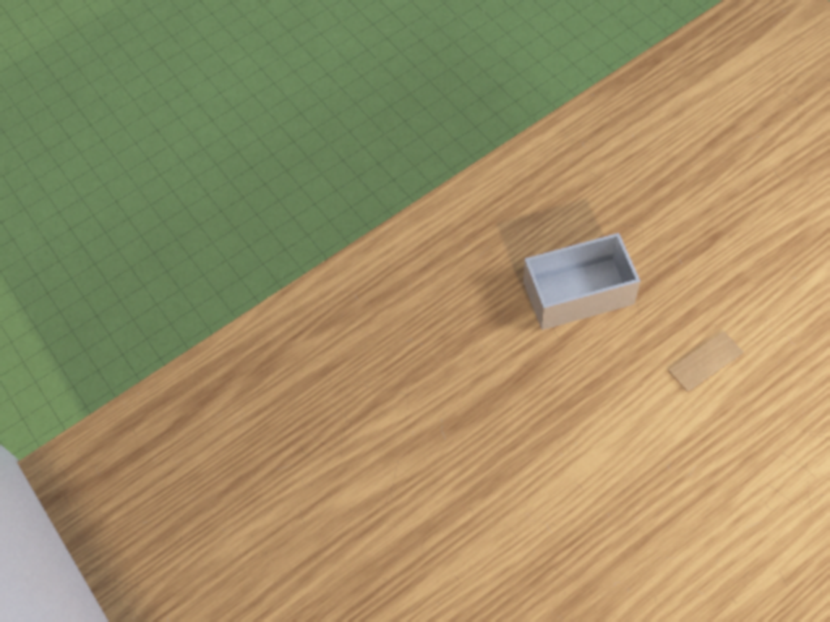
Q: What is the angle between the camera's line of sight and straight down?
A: around 28°
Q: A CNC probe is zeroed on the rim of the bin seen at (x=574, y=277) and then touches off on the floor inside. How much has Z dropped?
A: around 0.05 m
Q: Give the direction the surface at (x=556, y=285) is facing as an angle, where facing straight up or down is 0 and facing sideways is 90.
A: around 0°
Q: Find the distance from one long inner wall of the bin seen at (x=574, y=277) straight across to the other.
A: around 0.06 m
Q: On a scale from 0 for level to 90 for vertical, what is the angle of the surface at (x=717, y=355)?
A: around 0°
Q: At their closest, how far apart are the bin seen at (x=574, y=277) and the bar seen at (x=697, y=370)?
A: around 0.08 m
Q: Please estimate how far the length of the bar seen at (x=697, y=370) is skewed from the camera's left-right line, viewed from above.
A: around 34°
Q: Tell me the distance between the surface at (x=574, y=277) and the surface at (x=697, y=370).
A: around 0.17 m
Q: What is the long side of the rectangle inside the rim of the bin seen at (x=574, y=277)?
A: around 0.10 m
